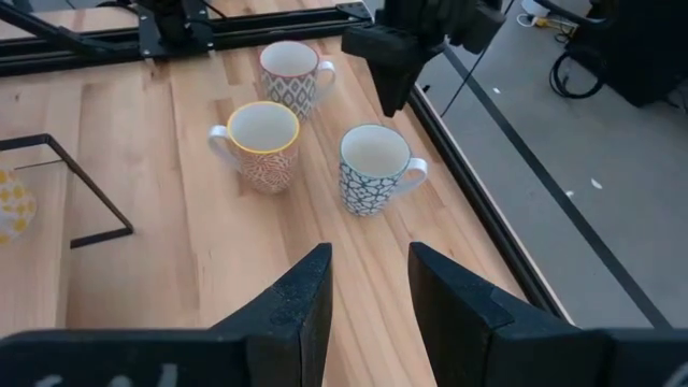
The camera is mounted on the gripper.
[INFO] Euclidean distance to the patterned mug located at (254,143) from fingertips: 36.8 cm
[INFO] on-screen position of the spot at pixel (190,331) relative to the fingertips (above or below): below
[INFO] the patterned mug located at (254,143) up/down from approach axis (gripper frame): down: 3.6 cm
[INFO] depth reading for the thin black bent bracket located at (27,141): 29.1 cm
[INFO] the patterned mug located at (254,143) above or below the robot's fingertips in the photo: above
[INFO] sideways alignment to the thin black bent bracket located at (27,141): left: 27.4 cm
